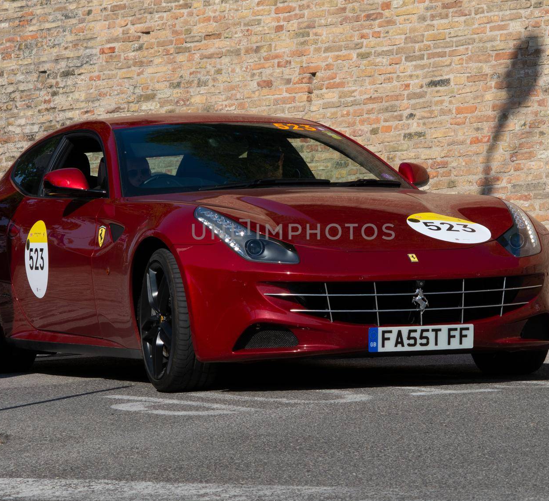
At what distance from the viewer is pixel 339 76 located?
27713mm

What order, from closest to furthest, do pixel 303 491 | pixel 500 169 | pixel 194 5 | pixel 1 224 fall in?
pixel 303 491, pixel 1 224, pixel 500 169, pixel 194 5

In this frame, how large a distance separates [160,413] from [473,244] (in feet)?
6.09

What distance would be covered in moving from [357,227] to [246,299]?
71 centimetres

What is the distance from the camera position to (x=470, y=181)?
2589 cm

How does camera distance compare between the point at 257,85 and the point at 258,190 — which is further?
the point at 257,85

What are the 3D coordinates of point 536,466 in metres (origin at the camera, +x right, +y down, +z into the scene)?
(0.83, 0.69, 7.66)

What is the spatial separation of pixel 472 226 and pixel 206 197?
131cm

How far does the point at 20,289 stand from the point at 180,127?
4.74 ft

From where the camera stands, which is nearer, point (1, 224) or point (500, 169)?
point (1, 224)

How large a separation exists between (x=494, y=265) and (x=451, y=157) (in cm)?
1507

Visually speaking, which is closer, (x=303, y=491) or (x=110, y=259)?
(x=303, y=491)

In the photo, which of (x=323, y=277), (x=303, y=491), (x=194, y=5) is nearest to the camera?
(x=303, y=491)

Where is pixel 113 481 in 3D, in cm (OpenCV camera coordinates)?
(-51, 73, 757)

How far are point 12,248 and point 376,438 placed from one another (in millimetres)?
5811

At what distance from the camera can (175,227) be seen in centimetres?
1115

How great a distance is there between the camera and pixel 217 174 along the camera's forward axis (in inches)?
496

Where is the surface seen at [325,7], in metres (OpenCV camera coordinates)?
(0.60, -2.83, 27.91)

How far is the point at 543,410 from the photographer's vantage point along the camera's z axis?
9.77m

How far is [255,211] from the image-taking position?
11.2 meters

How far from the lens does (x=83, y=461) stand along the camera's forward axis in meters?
8.29

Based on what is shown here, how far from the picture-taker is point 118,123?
13.6m

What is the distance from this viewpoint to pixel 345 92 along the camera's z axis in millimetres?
27636
